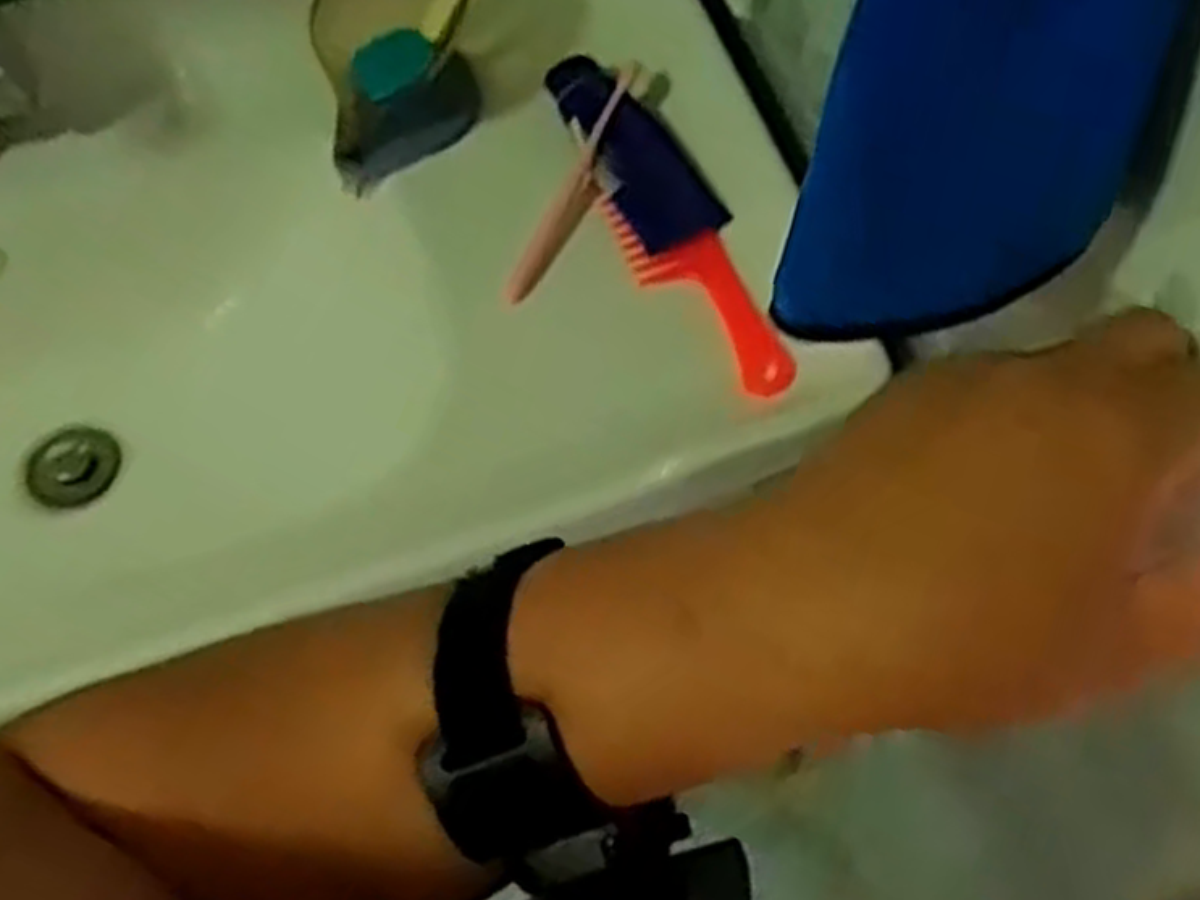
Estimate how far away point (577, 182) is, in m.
0.777
